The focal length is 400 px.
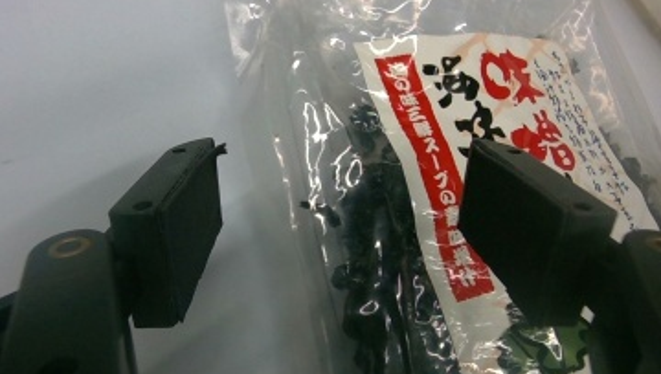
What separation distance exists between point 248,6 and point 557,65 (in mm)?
125

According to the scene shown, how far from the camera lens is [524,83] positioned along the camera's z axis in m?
0.150

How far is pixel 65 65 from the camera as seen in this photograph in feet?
0.372

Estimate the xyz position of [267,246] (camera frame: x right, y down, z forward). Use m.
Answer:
(-0.019, 0.018, 0.120)

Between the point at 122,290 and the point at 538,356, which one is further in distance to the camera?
the point at 538,356

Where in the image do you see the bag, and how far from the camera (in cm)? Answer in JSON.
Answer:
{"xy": [441, 153], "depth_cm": 12.4}

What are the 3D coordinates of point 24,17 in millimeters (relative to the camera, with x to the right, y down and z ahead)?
(-90, -50, 113)

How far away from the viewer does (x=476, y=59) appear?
0.473 ft

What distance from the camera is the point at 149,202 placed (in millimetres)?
70

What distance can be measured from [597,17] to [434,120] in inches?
6.03

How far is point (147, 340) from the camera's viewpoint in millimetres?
102

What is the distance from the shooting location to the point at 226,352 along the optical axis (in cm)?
10.8

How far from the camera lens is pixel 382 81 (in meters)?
0.130

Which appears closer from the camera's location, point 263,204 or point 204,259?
point 204,259

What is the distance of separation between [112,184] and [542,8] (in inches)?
8.21

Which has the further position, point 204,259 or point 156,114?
point 156,114

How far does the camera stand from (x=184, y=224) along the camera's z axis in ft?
0.253

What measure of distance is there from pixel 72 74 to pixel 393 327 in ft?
0.380
